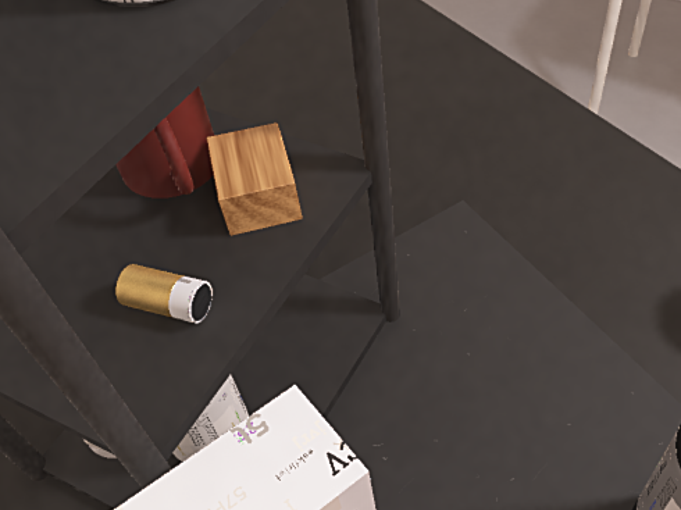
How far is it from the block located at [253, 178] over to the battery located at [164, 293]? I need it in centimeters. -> 9.6
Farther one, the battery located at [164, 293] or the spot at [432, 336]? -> spot at [432, 336]
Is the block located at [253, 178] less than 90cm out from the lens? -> yep
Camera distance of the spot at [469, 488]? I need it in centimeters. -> 56.5
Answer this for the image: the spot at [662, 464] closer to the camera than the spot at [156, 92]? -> nope
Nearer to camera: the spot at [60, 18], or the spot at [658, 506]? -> spot at [60, 18]
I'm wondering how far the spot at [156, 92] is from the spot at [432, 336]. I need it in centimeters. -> 40.4
